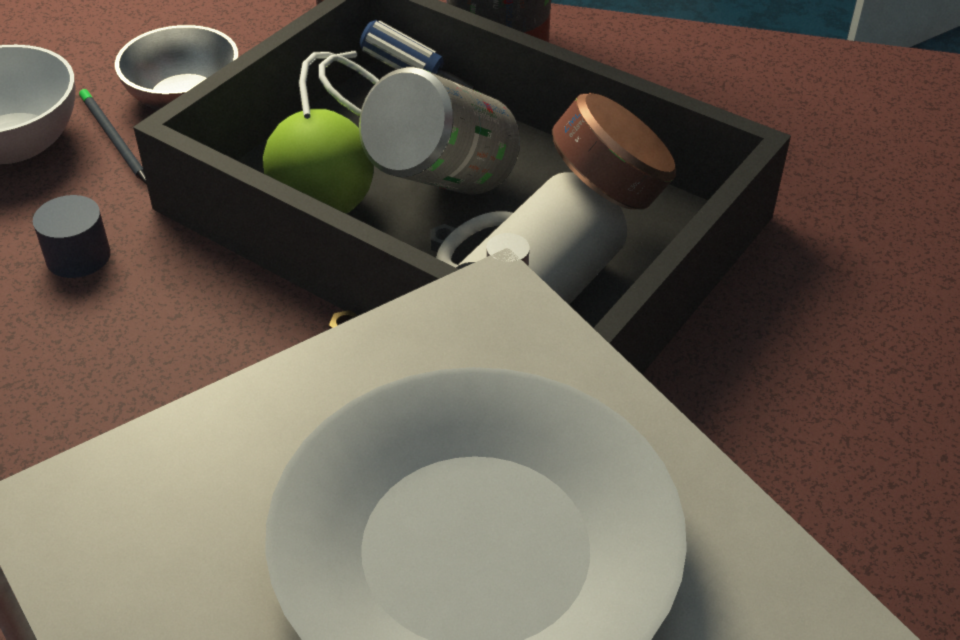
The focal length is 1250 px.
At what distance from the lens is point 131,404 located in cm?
79.4

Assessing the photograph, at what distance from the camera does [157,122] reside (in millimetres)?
880

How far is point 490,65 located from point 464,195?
0.119 metres

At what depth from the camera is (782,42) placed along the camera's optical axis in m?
1.093

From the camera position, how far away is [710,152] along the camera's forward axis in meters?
0.907

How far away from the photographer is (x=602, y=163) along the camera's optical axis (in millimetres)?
811

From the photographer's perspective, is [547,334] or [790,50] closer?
[547,334]

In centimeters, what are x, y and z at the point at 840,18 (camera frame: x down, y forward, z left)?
(-55.8, 231.7, -66.8)

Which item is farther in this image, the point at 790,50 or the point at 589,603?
the point at 790,50

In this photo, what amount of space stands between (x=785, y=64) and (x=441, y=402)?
69.0 centimetres

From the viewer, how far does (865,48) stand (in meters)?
1.087

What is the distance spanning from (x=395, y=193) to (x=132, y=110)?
244mm

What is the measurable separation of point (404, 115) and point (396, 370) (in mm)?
358

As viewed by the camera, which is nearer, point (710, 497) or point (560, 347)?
point (710, 497)

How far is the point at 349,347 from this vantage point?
1.738 feet

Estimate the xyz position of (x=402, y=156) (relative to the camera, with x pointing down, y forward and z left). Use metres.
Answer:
(-0.110, 0.841, 0.052)

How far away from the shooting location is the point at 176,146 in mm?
861

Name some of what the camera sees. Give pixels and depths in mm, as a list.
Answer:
- can (438,132): 828 mm
